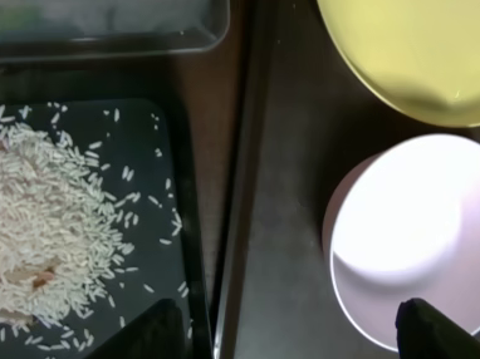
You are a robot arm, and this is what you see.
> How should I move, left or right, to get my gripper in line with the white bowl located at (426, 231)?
right
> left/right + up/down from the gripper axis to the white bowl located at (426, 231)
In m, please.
0.092 right, 0.080 down
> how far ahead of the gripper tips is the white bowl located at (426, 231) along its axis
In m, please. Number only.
0.157
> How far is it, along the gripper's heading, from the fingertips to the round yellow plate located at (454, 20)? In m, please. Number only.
0.205
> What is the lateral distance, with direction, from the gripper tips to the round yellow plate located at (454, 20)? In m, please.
0.105 right
